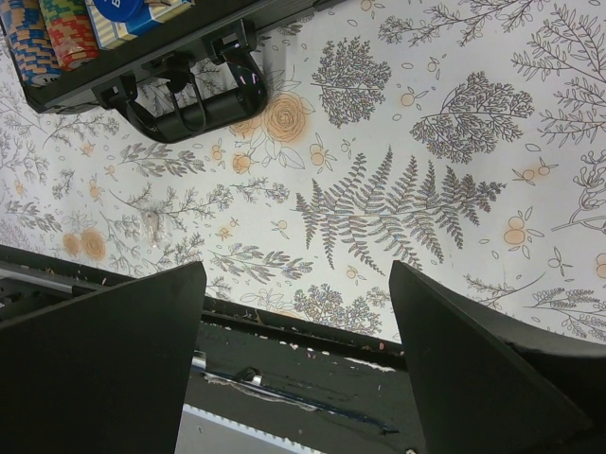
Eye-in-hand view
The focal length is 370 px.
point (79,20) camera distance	11 inches
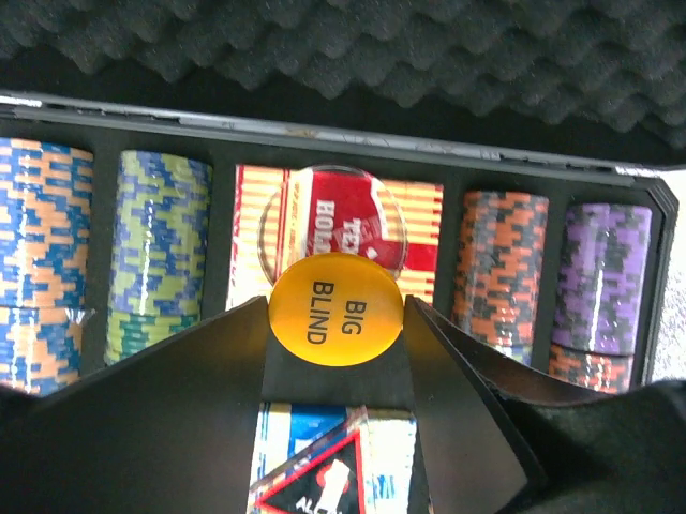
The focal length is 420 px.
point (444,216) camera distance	8 inches
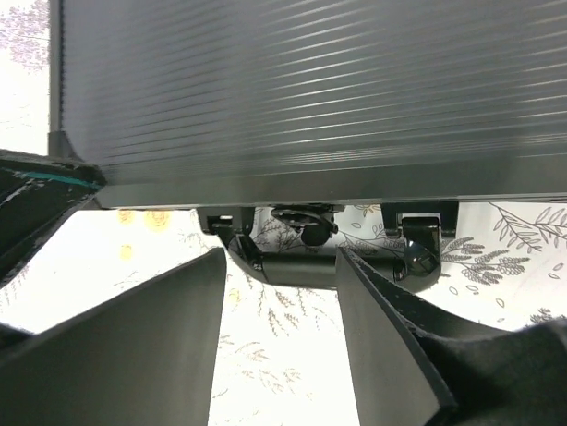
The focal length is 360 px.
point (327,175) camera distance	6 inches
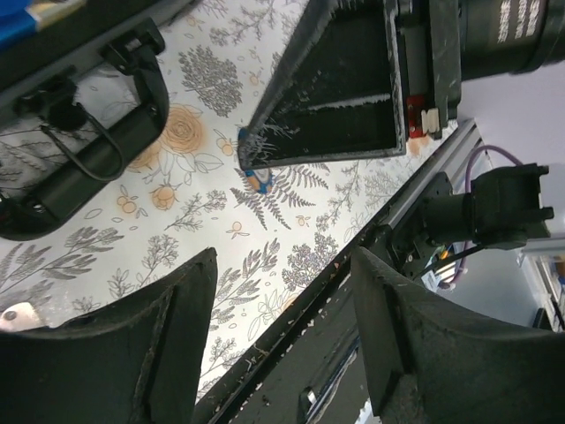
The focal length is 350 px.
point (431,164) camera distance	21 inches
